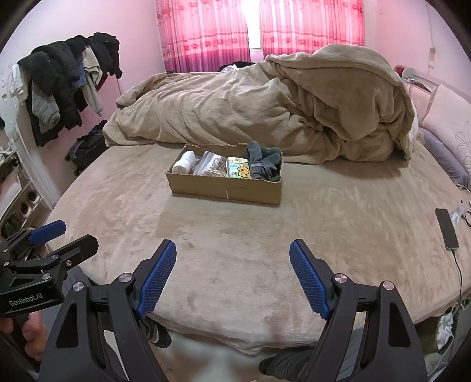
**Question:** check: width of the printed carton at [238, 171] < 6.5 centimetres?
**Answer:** yes

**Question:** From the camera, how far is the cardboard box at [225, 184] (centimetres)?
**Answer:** Looks like 37.1 centimetres.

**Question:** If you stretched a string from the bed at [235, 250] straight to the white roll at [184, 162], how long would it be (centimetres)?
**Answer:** roughly 22.2 centimetres

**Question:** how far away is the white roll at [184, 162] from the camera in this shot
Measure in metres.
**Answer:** It's roughly 0.397 metres from the lens.

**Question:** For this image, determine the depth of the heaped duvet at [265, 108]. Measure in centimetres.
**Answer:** Approximately 44.3 centimetres.

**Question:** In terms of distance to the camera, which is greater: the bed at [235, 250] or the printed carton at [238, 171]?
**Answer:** The printed carton is further.

